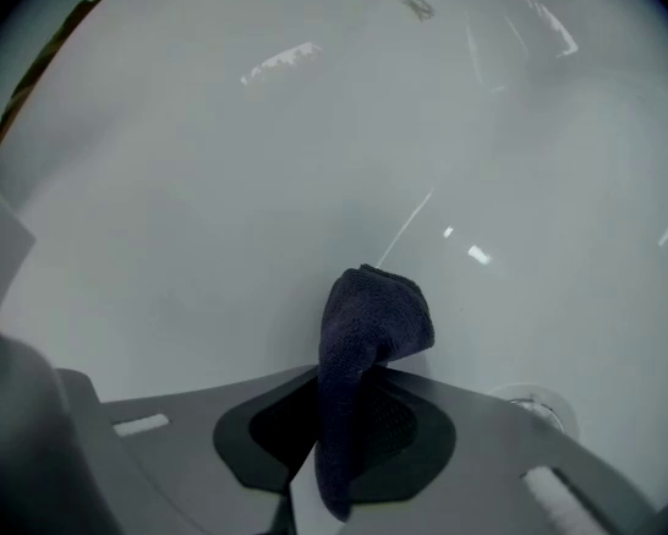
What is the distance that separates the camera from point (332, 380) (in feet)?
0.259

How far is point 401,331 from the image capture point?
3.47 inches

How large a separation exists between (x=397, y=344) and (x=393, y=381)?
0.065 ft

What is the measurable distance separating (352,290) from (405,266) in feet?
0.210

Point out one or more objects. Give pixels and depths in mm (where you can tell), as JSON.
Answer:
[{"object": "drain", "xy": [538, 407]}, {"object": "cloth", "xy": [367, 321], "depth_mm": 85}]

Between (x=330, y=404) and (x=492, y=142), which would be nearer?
(x=330, y=404)

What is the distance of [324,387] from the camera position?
3.14 inches

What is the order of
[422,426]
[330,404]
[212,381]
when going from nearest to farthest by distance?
[422,426] < [330,404] < [212,381]

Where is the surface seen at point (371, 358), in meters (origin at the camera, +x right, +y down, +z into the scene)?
(0.017, 0.043, 0.080)

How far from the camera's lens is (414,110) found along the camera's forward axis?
144mm

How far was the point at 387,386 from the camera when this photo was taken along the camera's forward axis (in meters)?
0.070

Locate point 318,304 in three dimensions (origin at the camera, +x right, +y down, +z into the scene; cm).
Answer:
(-1.2, 2.8, 13.7)

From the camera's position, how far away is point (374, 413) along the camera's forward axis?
7.3cm

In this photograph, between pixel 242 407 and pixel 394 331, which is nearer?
pixel 242 407

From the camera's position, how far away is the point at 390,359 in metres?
0.090

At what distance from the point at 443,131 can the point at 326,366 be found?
0.755 feet

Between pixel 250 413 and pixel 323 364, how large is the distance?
4.0 centimetres

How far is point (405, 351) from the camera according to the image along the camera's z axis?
0.299 ft
